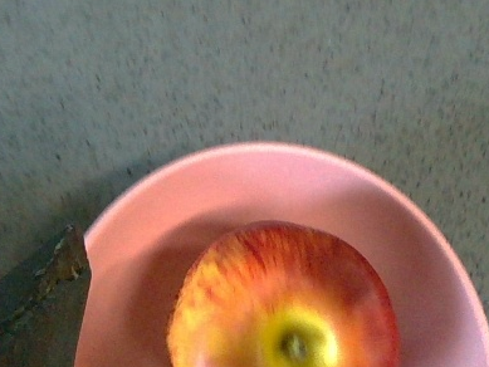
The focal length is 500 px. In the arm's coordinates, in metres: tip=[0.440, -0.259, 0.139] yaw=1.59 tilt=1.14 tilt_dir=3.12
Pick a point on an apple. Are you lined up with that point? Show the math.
Apple: pixel (284, 326)
Where the gripper would land if lowered straight down: (257, 300)
Gap right in the picture ≈ 0.007 m
Gap up in the picture ≈ -0.006 m
Picture right, in the arm's axes = (cos(yaw), sin(yaw)) = (cos(1.59), sin(1.59)) = (-0.019, 1.000)
Picture up, in the arm's axes = (-sin(yaw), cos(yaw)) = (-1.000, -0.019)
Move = gap right · picture right + gap up · picture up = 0.007 · (-0.019, 1.000) + (-0.006) · (-1.000, -0.019) = (0.006, 0.007) m
Goal = tip + move = (0.440, -0.259) + (0.006, 0.007) = (0.446, -0.252) m
Distance to move = √(0.006² + 0.007²) = 0.009 m
Lined up (within 0.02 m)? 0.009 < 0.02, so yes
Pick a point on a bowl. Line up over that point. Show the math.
Bowl: pixel (150, 235)
Where the gripper would land if lowered straight down: (257, 300)
Gap right in the picture ≈ -0.034 m
Gap up in the picture ≈ 0.027 m
Picture right, in the arm's axes = (cos(yaw), sin(yaw)) = (cos(1.59), sin(1.59)) = (-0.019, 1.000)
Picture up, in the arm's axes = (-sin(yaw), cos(yaw)) = (-1.000, -0.019)
Move = gap right · picture right + gap up · picture up = -0.034 · (-0.019, 1.000) + 0.027 · (-1.000, -0.019) = (-0.026, -0.035) m
Goal = tip + move = (0.440, -0.259) + (-0.026, -0.035) = (0.414, -0.294) m
Distance to move = √((-0.026)² + (-0.035)²) = 0.044 m
Lined up to begin with (within 0.02 m)? 0.044 ≥ 0.02, so no
